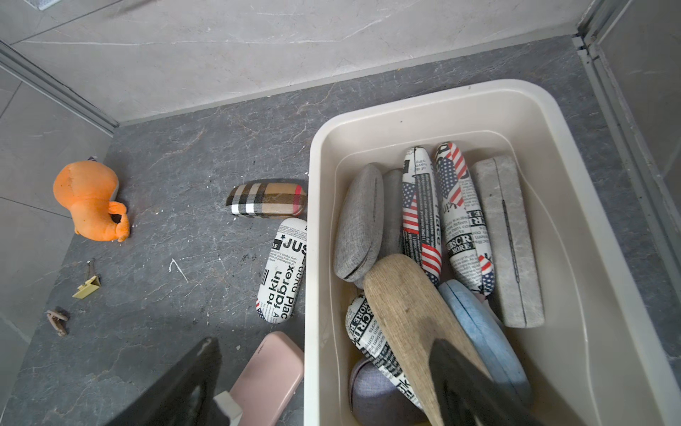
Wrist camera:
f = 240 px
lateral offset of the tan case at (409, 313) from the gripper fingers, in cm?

6.7 cm right, approximately.

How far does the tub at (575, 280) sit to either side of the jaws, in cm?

My estimate is 19.5 cm right.

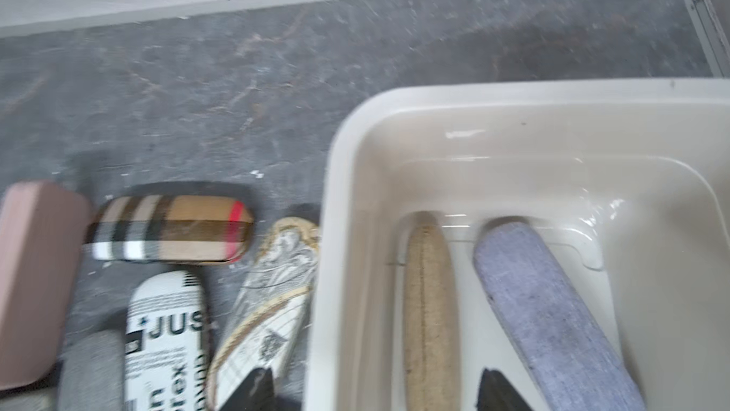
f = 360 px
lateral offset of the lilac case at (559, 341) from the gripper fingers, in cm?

12.5 cm right, approximately.

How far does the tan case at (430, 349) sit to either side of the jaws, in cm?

My estimate is 3.2 cm right.

